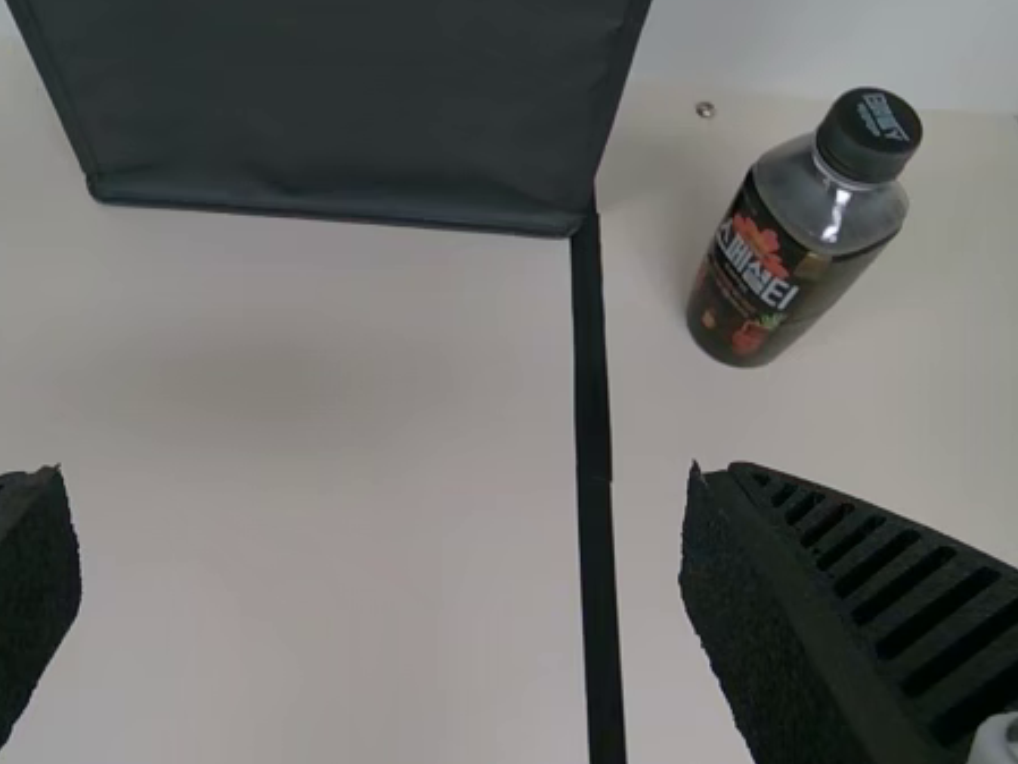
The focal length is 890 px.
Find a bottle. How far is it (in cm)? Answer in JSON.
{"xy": [821, 202], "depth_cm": 39.3}
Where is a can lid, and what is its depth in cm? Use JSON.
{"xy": [867, 139], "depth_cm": 36.7}
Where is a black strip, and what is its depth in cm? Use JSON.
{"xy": [590, 357], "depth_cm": 50.4}
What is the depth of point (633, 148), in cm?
57.1
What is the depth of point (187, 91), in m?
0.45
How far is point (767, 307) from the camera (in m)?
0.45
